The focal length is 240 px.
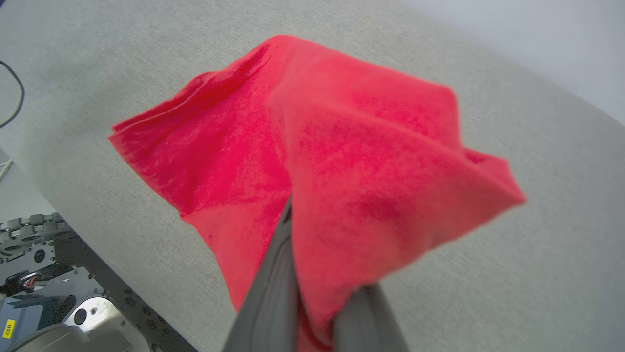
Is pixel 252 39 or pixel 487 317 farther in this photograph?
pixel 252 39

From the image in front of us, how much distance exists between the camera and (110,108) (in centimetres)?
29.0

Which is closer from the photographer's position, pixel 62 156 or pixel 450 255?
pixel 450 255

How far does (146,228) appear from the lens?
25.4 centimetres

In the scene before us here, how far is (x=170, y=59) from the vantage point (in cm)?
30.6

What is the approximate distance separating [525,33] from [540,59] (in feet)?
0.195

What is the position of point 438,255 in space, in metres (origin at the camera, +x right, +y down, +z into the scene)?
(0.125, 0.081, 0.230)

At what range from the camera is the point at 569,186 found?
0.254 m

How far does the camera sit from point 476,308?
0.217m

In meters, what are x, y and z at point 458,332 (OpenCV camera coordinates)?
(0.137, 0.149, 0.213)

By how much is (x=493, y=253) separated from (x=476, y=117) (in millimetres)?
155

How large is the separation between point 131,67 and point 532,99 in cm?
52.3

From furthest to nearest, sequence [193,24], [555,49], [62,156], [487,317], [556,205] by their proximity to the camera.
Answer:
[555,49], [193,24], [62,156], [556,205], [487,317]

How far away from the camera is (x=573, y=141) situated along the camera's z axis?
276 mm

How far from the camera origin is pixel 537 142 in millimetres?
271

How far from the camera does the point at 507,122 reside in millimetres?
278

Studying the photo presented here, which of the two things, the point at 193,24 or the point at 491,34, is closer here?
the point at 193,24

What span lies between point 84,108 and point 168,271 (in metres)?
0.236

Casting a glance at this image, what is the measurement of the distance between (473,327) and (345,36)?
1.176 feet

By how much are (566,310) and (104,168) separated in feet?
1.688

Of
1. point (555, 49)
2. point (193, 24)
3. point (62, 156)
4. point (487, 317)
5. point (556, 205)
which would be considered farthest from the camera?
point (555, 49)

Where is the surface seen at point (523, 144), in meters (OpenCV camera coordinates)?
(0.248, -0.032, 0.268)

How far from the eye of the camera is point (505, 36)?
0.435 m
